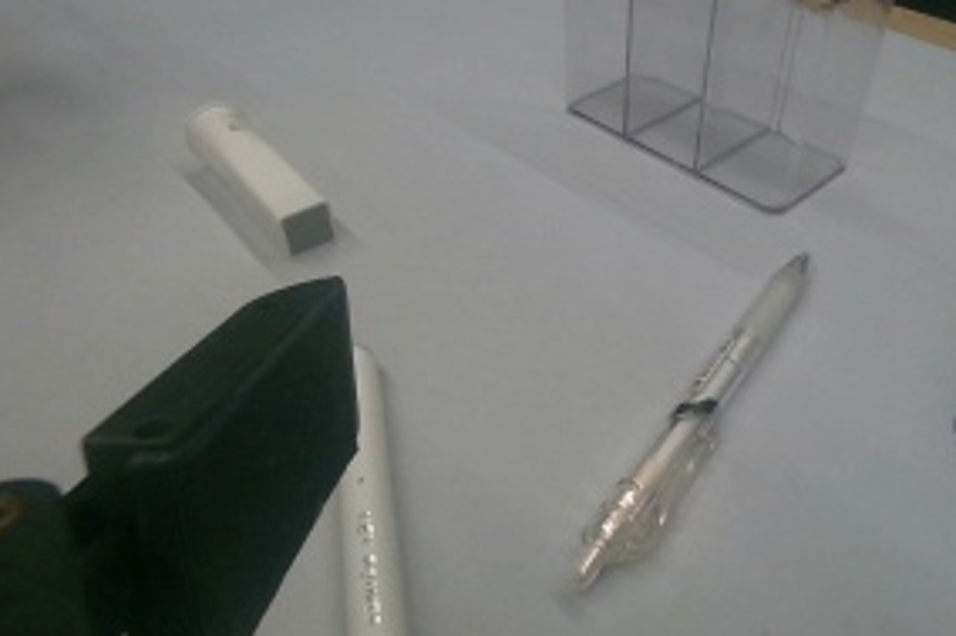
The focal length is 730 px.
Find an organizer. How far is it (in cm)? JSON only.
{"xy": [688, 75], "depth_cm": 29.1}
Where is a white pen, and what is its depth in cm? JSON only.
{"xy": [621, 533], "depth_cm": 18.2}
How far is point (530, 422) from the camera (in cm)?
21.2
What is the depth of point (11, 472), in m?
0.20
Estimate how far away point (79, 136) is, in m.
0.33
